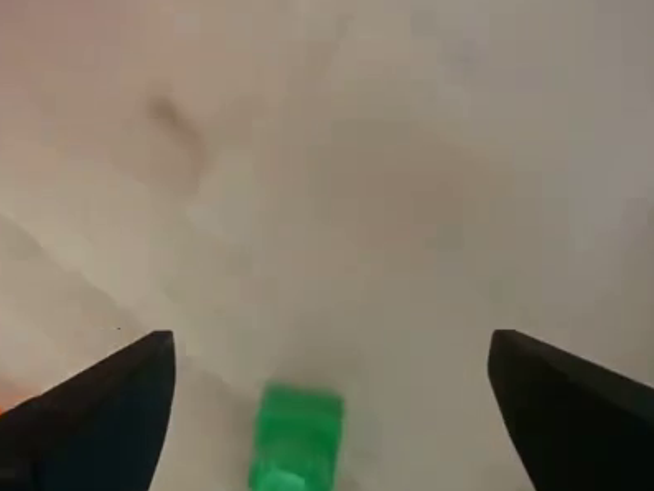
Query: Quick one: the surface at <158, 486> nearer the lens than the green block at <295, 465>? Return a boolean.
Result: False
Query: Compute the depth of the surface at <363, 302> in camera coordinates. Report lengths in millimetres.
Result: 192
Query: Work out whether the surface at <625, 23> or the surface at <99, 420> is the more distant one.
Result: surface at <625, 23>
